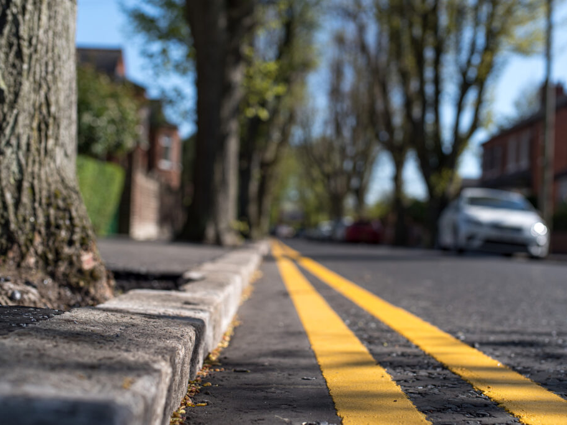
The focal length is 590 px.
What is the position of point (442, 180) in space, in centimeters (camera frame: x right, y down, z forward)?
(553, -113, 2036)

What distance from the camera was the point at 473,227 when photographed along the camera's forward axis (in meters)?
12.2

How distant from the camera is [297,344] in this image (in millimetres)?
3165

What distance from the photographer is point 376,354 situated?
2.88 metres

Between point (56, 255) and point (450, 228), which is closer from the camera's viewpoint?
point (56, 255)

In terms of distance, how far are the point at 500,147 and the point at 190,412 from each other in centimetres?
3800

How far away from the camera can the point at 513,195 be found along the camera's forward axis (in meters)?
14.0

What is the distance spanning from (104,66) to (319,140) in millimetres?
18169

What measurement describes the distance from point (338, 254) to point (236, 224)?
2.32 meters

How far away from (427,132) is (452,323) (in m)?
19.1

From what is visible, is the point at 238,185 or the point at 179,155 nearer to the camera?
the point at 238,185

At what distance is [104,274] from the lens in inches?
141

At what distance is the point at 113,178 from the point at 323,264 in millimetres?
9419

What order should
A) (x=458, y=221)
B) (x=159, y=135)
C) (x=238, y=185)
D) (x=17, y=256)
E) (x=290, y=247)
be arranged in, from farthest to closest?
(x=159, y=135)
(x=238, y=185)
(x=290, y=247)
(x=458, y=221)
(x=17, y=256)

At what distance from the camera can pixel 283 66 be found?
68.3 ft

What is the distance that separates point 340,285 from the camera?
241 inches

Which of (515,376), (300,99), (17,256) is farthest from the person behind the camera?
(300,99)

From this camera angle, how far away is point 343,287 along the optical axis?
19.3 feet

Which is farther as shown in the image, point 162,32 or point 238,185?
point 238,185

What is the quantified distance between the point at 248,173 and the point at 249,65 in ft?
26.8

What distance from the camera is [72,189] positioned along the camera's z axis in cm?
350

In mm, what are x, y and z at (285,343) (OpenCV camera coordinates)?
(14, 711, 3184)

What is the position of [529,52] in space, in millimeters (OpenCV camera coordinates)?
(8576, -5580, 20309)
